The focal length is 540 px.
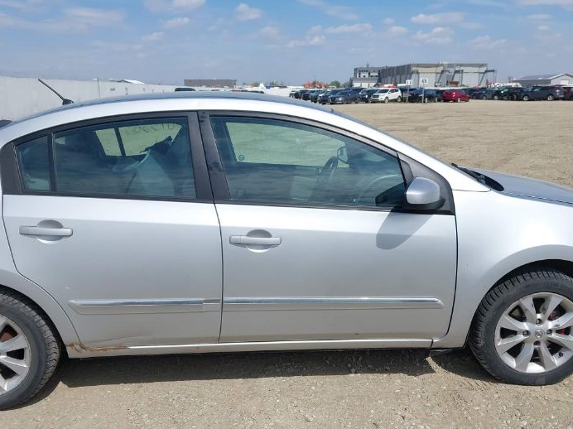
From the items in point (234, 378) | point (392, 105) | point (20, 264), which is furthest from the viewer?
point (392, 105)

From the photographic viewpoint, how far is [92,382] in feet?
10.6

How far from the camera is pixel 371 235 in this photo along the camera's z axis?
2898mm

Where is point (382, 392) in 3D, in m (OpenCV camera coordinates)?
(0.56, 1.05, 3.16)

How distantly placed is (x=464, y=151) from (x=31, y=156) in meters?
12.4

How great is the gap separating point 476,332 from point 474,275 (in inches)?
15.0

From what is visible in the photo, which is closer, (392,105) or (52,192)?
(52,192)

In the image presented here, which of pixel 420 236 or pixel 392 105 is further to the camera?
pixel 392 105

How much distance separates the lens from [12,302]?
9.20 feet

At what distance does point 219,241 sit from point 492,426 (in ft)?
5.71

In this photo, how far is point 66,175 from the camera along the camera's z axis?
289 cm

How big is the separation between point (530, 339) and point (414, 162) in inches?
48.7

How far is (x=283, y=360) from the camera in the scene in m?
3.50

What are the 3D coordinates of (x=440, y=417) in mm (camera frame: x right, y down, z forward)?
(836, 1102, 2920)

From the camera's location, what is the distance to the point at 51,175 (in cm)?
287

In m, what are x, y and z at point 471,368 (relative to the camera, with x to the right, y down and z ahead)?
(1.17, 0.97, 3.43)

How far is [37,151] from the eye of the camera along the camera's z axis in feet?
9.49

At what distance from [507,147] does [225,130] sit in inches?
514

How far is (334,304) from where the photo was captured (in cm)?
295

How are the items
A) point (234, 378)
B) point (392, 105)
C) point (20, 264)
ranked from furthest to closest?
1. point (392, 105)
2. point (234, 378)
3. point (20, 264)

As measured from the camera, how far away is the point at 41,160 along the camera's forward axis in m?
2.89

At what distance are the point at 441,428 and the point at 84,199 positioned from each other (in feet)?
7.36

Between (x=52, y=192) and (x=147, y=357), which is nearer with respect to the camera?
(x=52, y=192)
